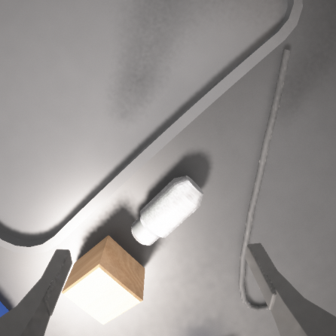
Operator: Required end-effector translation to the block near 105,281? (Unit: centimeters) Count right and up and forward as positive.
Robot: [-3.2, -4.2, +3.2]
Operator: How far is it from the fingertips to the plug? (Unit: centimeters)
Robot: 4.8
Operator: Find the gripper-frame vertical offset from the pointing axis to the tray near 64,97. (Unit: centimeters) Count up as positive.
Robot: +6.6
